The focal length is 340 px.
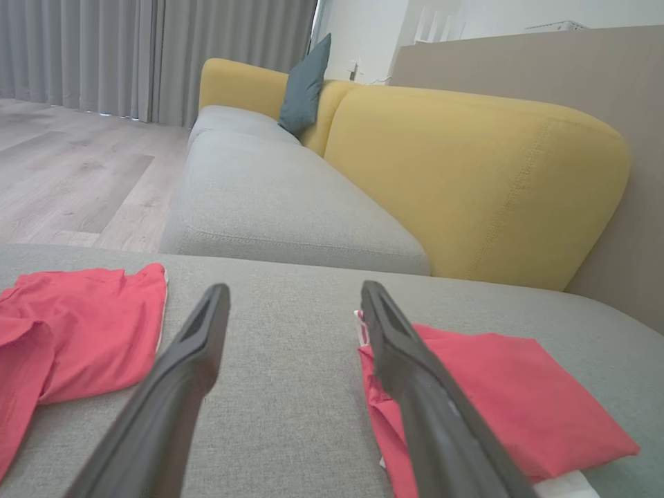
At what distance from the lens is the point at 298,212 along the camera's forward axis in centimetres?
70.6

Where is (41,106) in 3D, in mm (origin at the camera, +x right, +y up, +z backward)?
(-2629, 1312, -2767)

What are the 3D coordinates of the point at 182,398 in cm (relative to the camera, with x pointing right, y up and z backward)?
(-3.0, -3.1, -6.5)

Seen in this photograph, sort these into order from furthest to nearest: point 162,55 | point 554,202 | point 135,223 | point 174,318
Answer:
point 162,55 > point 135,223 > point 554,202 > point 174,318

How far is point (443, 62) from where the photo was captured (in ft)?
4.73

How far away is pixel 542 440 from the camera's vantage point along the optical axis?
9.39 inches

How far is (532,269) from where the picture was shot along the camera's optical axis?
2.499 feet

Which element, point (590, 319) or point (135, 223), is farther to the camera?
point (135, 223)

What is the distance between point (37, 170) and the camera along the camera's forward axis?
4.753 ft

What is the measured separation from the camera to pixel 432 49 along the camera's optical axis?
1.52 meters

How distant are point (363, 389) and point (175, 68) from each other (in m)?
3.72

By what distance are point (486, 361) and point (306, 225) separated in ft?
1.50

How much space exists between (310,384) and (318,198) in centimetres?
58.5

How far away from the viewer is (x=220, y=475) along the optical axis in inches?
7.39

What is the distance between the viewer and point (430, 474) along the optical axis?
0.06 metres

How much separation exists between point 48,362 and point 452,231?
0.75m

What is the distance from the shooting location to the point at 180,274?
1.216ft

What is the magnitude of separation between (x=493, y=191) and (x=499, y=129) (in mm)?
130

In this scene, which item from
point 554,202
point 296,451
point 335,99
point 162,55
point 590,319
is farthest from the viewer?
point 162,55

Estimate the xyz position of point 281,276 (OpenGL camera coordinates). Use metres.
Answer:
(-0.065, -0.035, -0.431)

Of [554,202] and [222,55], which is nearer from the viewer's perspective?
[554,202]

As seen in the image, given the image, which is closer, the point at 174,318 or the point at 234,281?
the point at 174,318

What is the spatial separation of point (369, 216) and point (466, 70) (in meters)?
0.85
